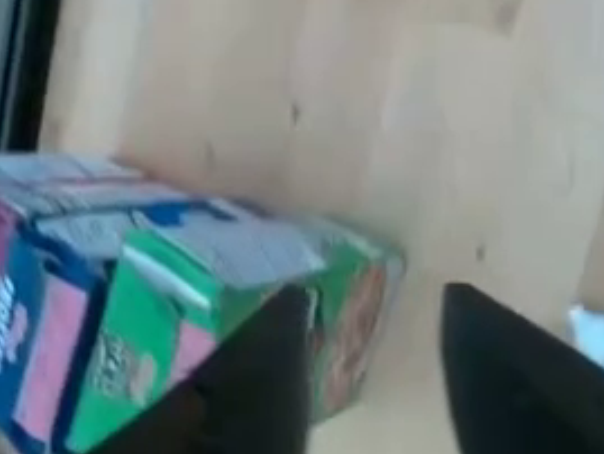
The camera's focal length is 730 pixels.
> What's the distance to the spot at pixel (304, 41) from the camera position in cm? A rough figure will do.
32
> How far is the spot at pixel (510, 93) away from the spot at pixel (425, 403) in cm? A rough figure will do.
13
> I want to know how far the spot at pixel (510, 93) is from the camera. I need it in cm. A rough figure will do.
27
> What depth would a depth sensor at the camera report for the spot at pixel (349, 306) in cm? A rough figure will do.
27
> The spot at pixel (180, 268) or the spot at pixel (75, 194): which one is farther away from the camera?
spot at pixel (75, 194)
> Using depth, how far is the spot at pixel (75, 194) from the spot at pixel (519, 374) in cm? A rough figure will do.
25
